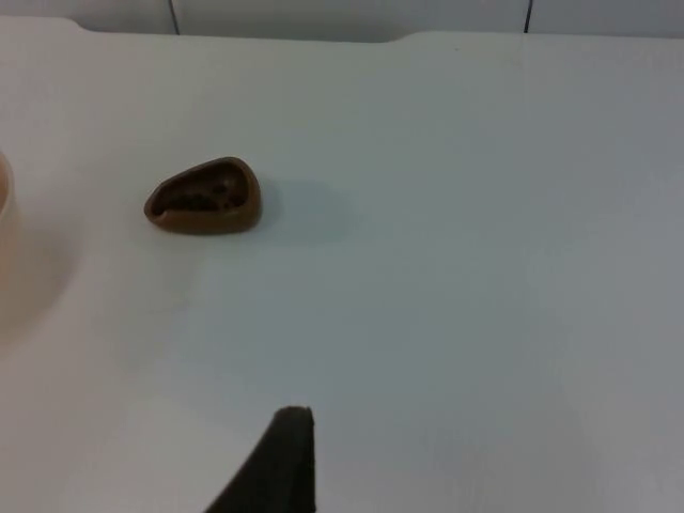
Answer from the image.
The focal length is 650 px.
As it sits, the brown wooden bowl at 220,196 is 36 millimetres tall.
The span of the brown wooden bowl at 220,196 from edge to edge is 58 millimetres.
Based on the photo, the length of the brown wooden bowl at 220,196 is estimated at 93 millimetres.
